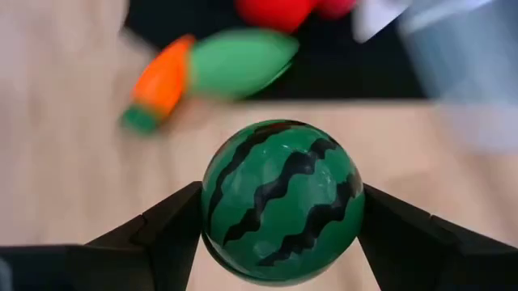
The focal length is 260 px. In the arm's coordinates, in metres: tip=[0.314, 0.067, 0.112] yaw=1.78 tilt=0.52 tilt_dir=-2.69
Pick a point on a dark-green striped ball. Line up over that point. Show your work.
Dark-green striped ball: at (282, 200)
Spot straight below the gripper: (281, 192)
Error right in the image: about 0.002 m
Error up in the image: about -0.002 m
Image right, in the arm's axes = (cos(yaw), sin(yaw)) = (cos(1.78), sin(1.78)) = (-0.208, 0.978)
Image up, in the arm's axes = (-sin(yaw), cos(yaw)) = (-0.978, -0.208)
Move = error right * image right + error up * image up = 0.002 * (-0.208, 0.978) + (-0.002) * (-0.978, -0.208) = (0.002, 0.002) m
Target = tip + move = (0.314, 0.067) + (0.002, 0.002) = (0.316, 0.069) m
Distance to move = sqrt(0.002^2 + 0.002^2) = 0.003 m
Lined up before the move (within 0.02 m)? 0.003 < 0.02, so yes
